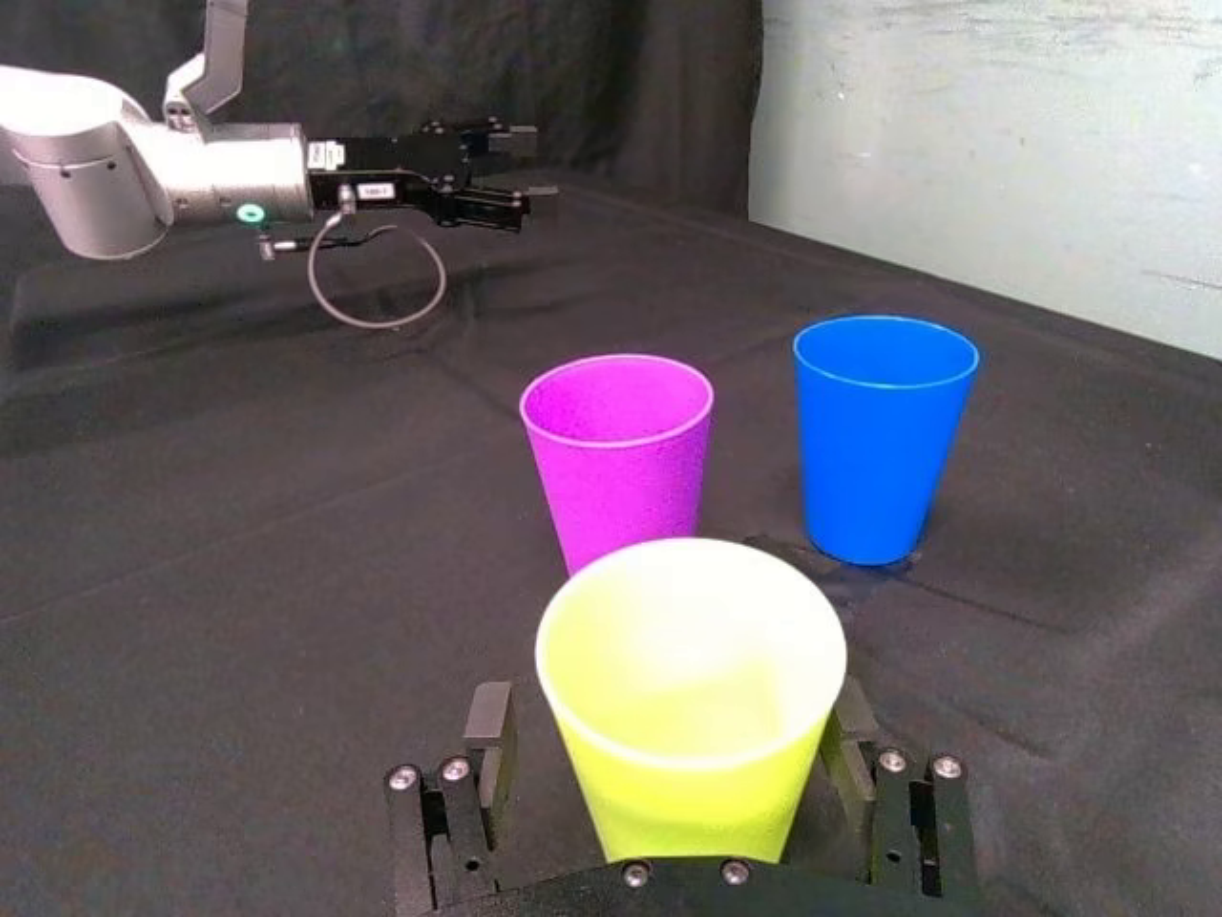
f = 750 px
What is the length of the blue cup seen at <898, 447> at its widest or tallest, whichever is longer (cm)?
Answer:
My estimate is 9.6 cm.
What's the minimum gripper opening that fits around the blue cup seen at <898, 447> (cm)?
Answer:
About 5.1 cm.
